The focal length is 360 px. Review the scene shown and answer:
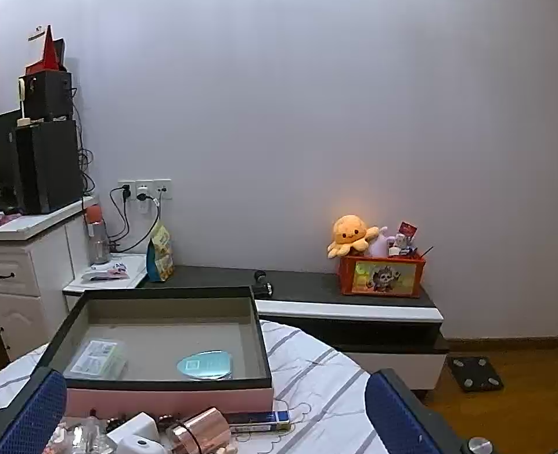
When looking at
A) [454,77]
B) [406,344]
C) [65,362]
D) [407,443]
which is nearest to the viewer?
[407,443]

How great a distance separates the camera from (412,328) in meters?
1.268

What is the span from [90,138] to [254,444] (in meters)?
1.522

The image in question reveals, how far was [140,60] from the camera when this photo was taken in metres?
1.348

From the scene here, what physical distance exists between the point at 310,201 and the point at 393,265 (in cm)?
43.1

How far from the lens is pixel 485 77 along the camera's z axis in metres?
1.334

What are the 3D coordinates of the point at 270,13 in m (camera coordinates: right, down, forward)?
(0.006, -0.885, 1.302)

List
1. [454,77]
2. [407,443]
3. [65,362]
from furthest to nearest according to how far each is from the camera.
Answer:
[454,77] → [65,362] → [407,443]

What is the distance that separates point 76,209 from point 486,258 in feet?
6.198

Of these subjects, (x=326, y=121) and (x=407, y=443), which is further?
(x=326, y=121)

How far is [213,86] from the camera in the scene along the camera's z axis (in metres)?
1.386

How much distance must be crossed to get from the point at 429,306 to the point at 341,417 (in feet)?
3.504

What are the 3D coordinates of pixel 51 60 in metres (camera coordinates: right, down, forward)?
(-0.875, -0.722, 1.132)

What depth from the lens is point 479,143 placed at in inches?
55.69

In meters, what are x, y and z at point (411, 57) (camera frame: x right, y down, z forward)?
(0.588, -0.721, 1.335)

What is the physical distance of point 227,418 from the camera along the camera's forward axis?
1.138ft

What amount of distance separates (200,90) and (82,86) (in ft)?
1.846

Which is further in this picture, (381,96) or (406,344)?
(381,96)

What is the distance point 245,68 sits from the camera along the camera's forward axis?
1.366 m

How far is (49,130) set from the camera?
116.0 cm

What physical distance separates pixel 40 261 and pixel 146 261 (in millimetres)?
484

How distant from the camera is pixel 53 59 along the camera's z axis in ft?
3.756

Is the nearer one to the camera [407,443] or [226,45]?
[407,443]
